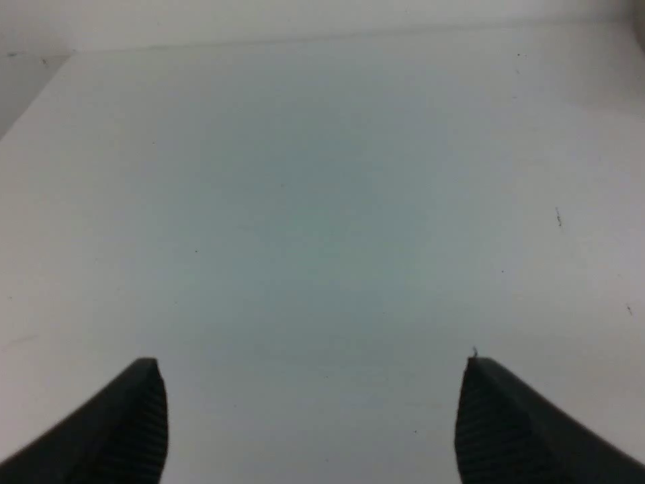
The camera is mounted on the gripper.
Taking depth into account, what's the distance between the spot at pixel (250,72) and the spot at pixel (351,393)? -> 33.6 centimetres or so.
Give the depth of the spot at pixel (282,27) relative to the camera. -> 55.5 centimetres or so.
Estimate the real-world distance between the spot at pixel (282,27) and the spot at pixel (607,86). -> That's roughly 27.6 centimetres.
How much is the distance from the spot at pixel (91,279) to the spot at pixel (443,232)? -> I get 20.2 centimetres.
If I'm looking through this camera, how far away is the spot at pixel (351,393)? -> I'd say 27.2 centimetres.
Determine whether the spot at pixel (443,232) is positioned at a distance of less than 10 centimetres from the camera. Reply YES or NO. -> NO
How far from the camera would you say the spot at pixel (298,336) is? -> 29.9 centimetres from the camera.
